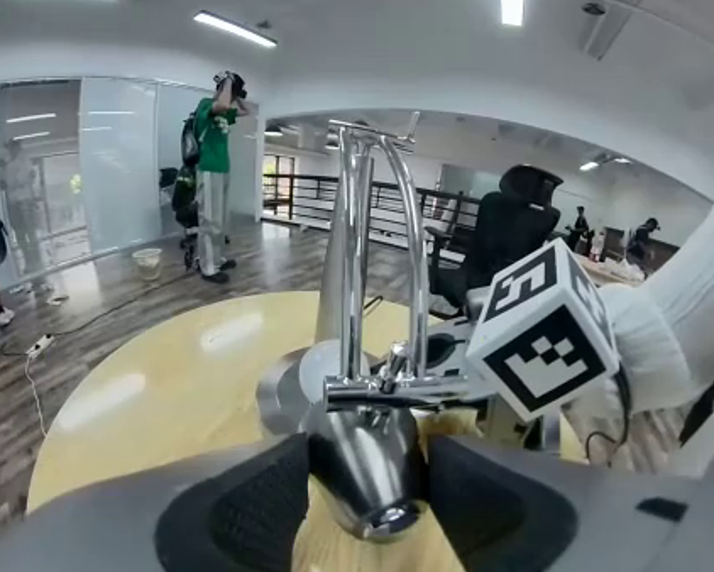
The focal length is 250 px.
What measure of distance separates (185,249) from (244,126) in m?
2.747

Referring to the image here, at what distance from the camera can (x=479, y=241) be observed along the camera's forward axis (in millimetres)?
1228

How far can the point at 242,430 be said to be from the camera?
223 mm

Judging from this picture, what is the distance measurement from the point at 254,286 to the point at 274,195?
3741 mm

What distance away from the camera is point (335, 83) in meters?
3.665

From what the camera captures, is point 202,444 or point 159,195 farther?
point 159,195

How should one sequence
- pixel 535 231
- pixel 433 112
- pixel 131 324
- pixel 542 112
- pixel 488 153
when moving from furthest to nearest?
pixel 488 153 → pixel 433 112 → pixel 542 112 → pixel 131 324 → pixel 535 231

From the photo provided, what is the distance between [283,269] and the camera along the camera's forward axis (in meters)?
2.702

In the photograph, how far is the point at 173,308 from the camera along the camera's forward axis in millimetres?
1724

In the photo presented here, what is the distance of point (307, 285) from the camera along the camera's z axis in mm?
2397

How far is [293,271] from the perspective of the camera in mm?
2709

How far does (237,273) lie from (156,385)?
244.8 centimetres

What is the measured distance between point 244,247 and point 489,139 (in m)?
4.812

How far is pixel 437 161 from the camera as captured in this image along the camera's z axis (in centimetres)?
490.7

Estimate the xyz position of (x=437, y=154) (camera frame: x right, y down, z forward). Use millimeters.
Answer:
(1619, -2717, 4855)

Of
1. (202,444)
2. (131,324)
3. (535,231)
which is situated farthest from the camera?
(131,324)

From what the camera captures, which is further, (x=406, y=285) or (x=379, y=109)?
(x=379, y=109)

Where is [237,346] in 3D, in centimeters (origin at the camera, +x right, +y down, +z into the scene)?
(-17.8, 8.7, 35.4)

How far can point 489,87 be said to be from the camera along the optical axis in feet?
9.111

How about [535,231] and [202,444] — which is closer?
[202,444]

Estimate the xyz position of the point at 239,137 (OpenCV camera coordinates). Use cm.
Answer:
(-217.0, -276.8, 422.6)

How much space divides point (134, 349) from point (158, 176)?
433.0 cm

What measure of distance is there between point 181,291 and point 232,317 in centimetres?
204.7
